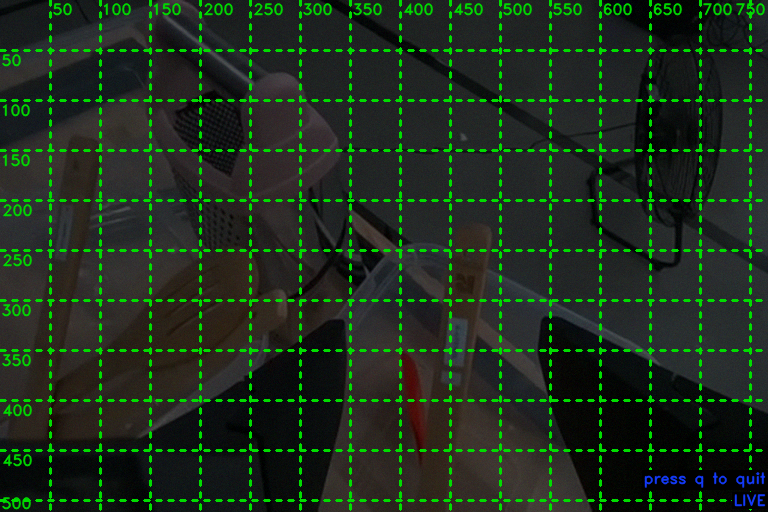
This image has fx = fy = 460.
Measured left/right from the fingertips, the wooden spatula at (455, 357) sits 1.8 centimeters to the right.
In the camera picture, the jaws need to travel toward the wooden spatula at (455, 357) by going down.
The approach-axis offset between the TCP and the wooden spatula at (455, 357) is 13.8 centimeters.
